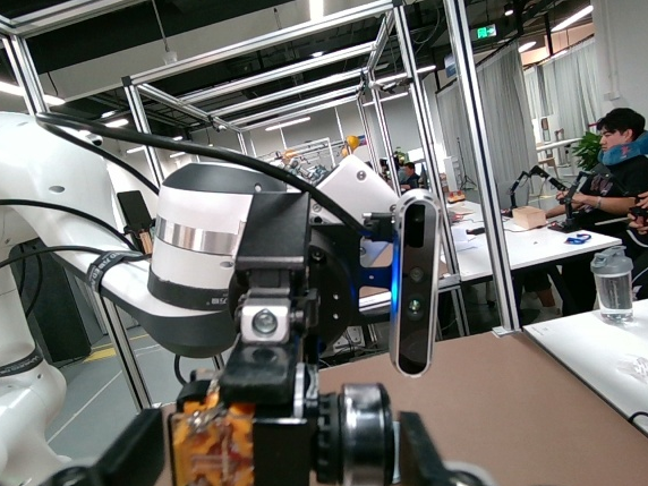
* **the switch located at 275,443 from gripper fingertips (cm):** 2.6
